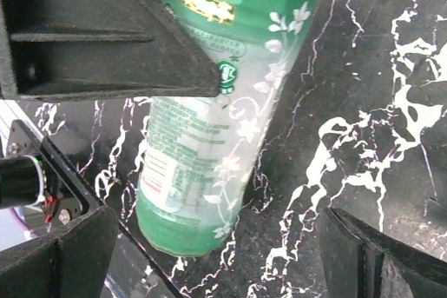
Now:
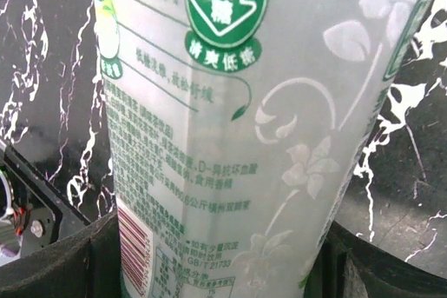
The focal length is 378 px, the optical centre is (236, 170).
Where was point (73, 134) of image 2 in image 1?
[105, 130]
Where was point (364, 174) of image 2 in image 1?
[376, 188]
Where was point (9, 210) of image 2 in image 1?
[41, 198]
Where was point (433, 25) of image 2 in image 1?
out of view
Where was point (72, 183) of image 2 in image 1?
[100, 177]
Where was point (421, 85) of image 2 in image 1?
[437, 106]
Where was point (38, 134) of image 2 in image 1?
[73, 129]
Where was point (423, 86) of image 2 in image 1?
[439, 107]
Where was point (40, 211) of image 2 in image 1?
[69, 201]
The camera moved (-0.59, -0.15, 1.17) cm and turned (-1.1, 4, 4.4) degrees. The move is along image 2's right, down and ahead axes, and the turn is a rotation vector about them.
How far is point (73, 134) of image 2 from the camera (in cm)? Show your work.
Match in image 1: (105, 130)
Lens distortion: small
With the camera's turn undone = (105, 130) rotated by (1.1, -4, -4.4) degrees = (71, 133)
Disparity in x = 71 − 73 = -2 px, too small to triangulate
Depth by eye ≈ 37.6 cm
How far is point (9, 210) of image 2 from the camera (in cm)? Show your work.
Match in image 1: (41, 198)
Lens distortion: small
With the camera's turn undone = (41, 198) rotated by (1.1, -4, -4.4) degrees = (9, 208)
Disparity in y = 208 − 210 = -2 px, too small to triangulate
Depth by eye ≈ 44.1 cm
